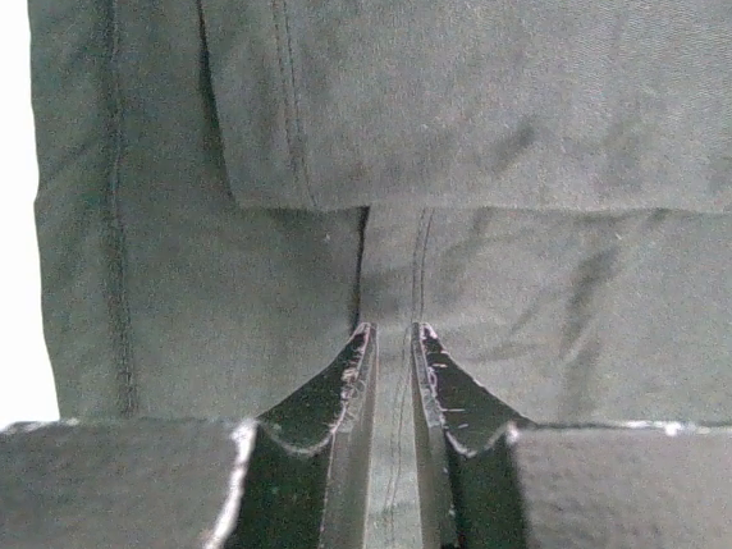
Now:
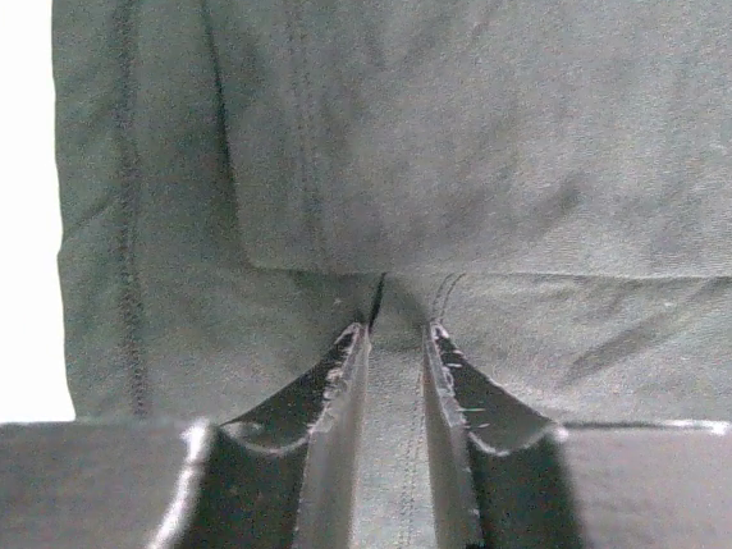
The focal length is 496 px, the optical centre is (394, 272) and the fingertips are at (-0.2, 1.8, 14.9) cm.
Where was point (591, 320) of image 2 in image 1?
[550, 252]
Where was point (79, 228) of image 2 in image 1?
[58, 174]
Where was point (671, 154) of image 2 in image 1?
[611, 97]
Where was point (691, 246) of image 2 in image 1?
[632, 180]
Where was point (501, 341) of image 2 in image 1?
[471, 274]
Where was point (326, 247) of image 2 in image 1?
[310, 187]
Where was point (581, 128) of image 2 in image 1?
[535, 73]
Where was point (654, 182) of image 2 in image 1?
[599, 122]
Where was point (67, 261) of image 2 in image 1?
[45, 209]
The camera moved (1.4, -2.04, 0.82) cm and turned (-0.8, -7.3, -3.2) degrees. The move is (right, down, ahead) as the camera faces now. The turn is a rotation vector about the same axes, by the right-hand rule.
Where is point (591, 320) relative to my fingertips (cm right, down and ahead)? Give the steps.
In image 1: (550, 252)
Lens distortion: small
Corrected for the turn = (550, 252) rotated by (0.8, 7.3, 3.2) degrees = (624, 255)
Disparity in y = 255 - 320 = -65 px
Pixels from centre = 255 - 272 = -17 px
Depth = (focal length * move down - pixels from centre * move ahead) / disparity = (496 * (-2.04) - (-17) * 0.82) / (-65) = (-1011.84 - (-13.94)) / (-65) = -997.9 / (-65) = 15.4 cm
Right of the camera = (x - centre x) * depth / focal length = (591 - 394) * 15.4 / 496 = 6.1 cm
Down from the camera = (y - centre y) * depth / focal length = (320 - 272) * 15.4 / 496 = 1.5 cm
Offset = (right, down, depth) - fingertips = (6.1, 1.5, 15.4) - (-0.2, 1.8, 14.9) = (6.3, -0.3, 0.5) cm
Between the fingers? no
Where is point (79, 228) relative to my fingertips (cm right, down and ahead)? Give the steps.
In image 1: (58, 174)
Lens distortion: small
Corrected for the turn = (58, 174) rotated by (0.8, 7.3, 3.2) degrees = (148, 158)
Disparity in y = 158 - 228 = -70 px
Pixels from centre = 158 - 272 = -114 px
Depth = (focal length * move down - pixels from centre * move ahead) / disparity = (496 * (-2.04) - (-114) * 0.82) / (-70) = (-1011.84 - (-93.48)) / (-70) = -918.36 / (-70) = 13.1 cm
Right of the camera = (x - centre x) * depth / focal length = (79 - 394) * 13.1 / 496 = -8.3 cm
Down from the camera = (y - centre y) * depth / focal length = (228 - 272) * 13.1 / 496 = -1.2 cm
Offset = (right, down, depth) - fingertips = (-8.3, -1.2, 13.1) - (-0.2, 1.8, 14.9) = (-8.1, -3.0, -1.8) cm
Between the fingers? no
